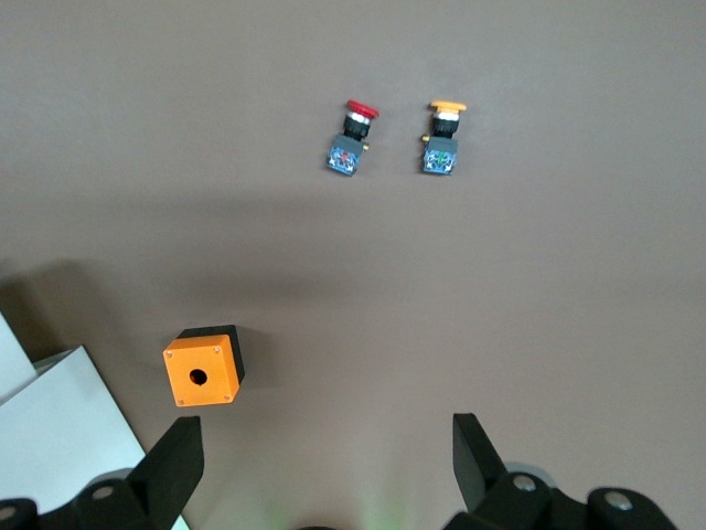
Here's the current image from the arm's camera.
Lateral shift needed to align the end effector with the orange-yellow-capped button near (442, 138) (inches)? Answer in JSON. Use signs: + is right. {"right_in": 4.4}
By how much, and which way, is the red-capped button near (351, 138) off to the side of the gripper (inches)? Answer in JSON. Positive means right. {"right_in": 0.4}
How much more forward travel do the fingers need to be level with the orange-yellow-capped button near (442, 138) (inches)? Answer in JSON. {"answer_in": 13.0}
Along the gripper's pointing direction, would the red-capped button near (351, 138) lie beyond a 10 inches advance? Answer in JSON. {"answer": true}
